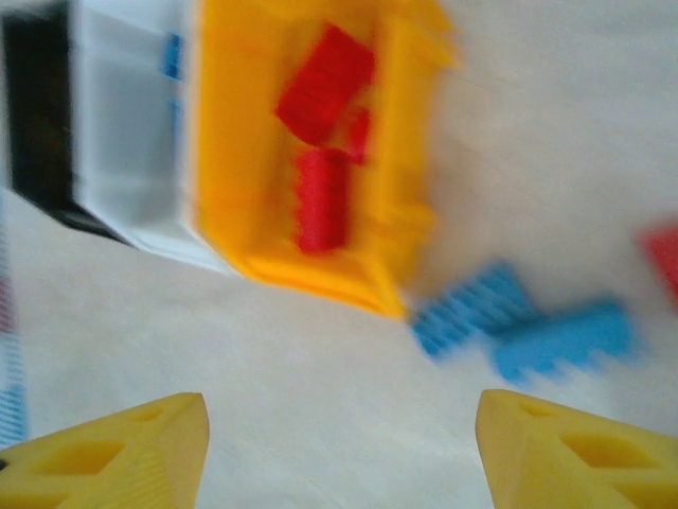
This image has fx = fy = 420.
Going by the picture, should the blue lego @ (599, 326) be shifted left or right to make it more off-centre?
right

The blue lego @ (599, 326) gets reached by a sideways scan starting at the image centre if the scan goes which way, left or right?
right

